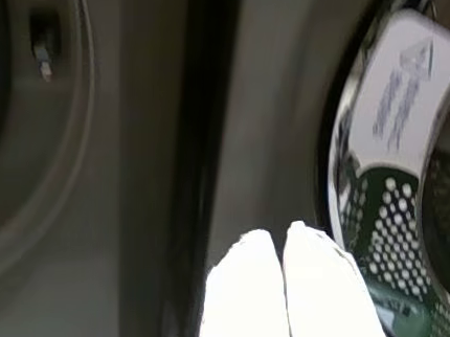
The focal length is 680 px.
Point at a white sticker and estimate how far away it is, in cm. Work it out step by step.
Location: (414, 64)
Edges: (376, 164), (432, 21)
Span in the image = sqrt((432 - 376)^2 + (164 - 21)^2) = 154 px
Real span: about 9.8 cm
Distance = focal length * real span / span in the image = 680 * 9.8 / 154 = 43.3 cm
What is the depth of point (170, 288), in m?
0.64
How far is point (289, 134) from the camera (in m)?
0.46
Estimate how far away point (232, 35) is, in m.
0.44
